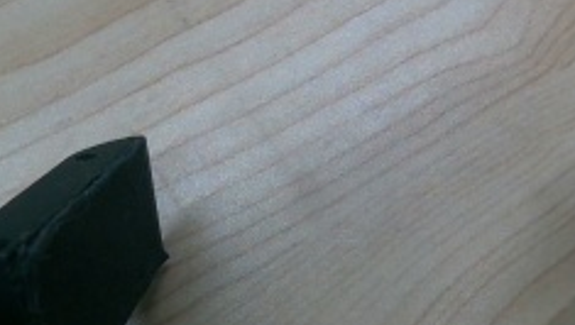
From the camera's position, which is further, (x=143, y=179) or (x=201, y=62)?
(x=201, y=62)

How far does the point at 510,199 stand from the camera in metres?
0.10

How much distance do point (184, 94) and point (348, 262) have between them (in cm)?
5.0

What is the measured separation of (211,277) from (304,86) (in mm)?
44

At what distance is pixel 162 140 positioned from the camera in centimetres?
11.2

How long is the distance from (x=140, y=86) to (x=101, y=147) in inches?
1.29

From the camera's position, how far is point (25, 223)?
67 mm

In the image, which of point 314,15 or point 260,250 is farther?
point 314,15

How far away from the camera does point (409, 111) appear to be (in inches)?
4.34

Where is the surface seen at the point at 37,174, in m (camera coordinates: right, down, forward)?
(-0.049, 0.003, 0.111)

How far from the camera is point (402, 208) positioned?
0.332 feet

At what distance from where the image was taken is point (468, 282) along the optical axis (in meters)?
0.09

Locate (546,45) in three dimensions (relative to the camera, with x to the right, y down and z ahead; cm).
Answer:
(5.9, -2.7, 11.4)

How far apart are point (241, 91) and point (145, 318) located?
4.9 centimetres

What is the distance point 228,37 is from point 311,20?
1.9 cm

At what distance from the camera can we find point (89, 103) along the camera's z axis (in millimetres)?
117

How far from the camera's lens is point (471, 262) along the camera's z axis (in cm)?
9.5

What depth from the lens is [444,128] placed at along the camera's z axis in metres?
0.11

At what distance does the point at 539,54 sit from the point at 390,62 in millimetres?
34

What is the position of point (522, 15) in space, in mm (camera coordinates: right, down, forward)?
(55, -34, 118)

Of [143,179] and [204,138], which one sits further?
[204,138]
